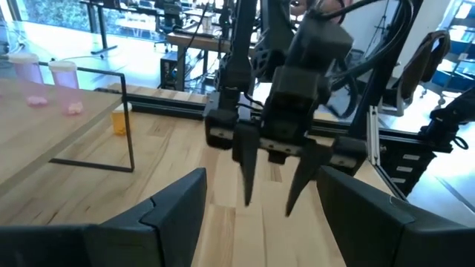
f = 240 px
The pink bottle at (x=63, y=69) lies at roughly 26.4 cm from the camera.
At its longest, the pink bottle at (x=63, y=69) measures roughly 6.3 cm.
